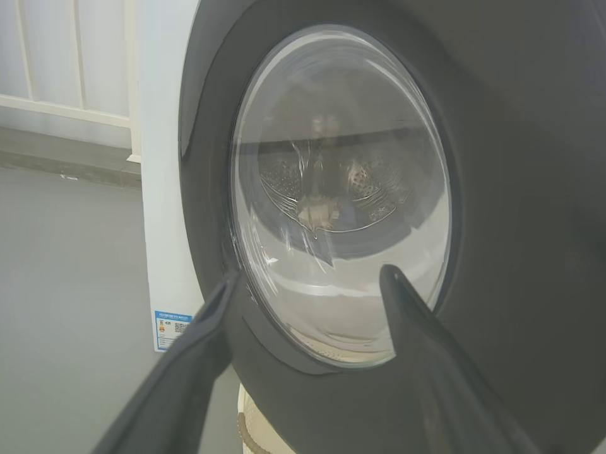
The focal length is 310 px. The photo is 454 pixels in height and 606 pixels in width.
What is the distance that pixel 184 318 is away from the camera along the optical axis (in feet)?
1.937

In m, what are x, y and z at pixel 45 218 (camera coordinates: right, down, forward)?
(-0.820, -0.026, 1.015)

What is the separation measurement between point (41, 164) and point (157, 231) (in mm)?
1099

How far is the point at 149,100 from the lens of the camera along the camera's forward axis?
16.61 inches

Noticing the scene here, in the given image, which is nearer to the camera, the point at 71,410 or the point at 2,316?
the point at 71,410

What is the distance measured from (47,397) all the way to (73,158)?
1.009 metres

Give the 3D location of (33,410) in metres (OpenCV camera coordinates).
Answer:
(-0.458, 0.312, 0.514)

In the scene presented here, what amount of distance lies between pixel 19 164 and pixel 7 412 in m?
1.099

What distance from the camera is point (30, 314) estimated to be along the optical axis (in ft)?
2.257

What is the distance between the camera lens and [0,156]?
1200 millimetres

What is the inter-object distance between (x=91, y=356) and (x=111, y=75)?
98.6cm

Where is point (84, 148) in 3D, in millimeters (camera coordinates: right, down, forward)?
(-891, -321, 1317)

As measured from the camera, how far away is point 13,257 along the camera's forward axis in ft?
2.729

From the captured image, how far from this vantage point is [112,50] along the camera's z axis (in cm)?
110.3

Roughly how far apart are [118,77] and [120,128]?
0.218m

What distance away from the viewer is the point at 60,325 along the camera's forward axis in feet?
2.225

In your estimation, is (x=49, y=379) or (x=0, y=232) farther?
(x=0, y=232)

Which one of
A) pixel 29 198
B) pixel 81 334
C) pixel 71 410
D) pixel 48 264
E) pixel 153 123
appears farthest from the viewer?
pixel 29 198

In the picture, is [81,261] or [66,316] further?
[81,261]

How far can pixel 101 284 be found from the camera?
808 mm

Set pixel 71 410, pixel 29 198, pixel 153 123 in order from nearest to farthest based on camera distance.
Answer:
pixel 153 123 < pixel 71 410 < pixel 29 198

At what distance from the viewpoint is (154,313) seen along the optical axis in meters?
0.587

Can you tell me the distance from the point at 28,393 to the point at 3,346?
139 mm
